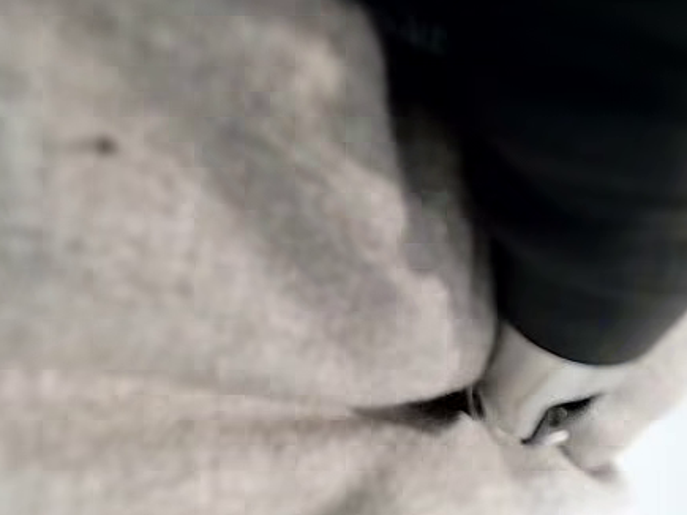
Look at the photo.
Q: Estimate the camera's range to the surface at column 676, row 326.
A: Approximately 7.3 centimeters.
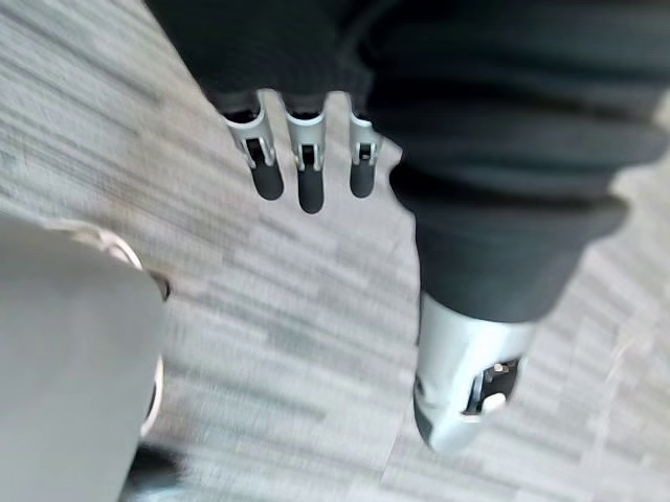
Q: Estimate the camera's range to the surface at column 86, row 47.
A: Approximately 48.9 centimeters.
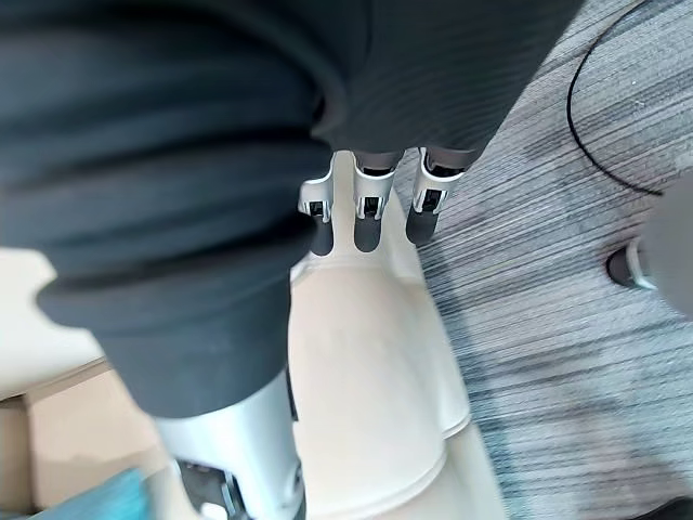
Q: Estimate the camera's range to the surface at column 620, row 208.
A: Approximately 47.7 centimeters.
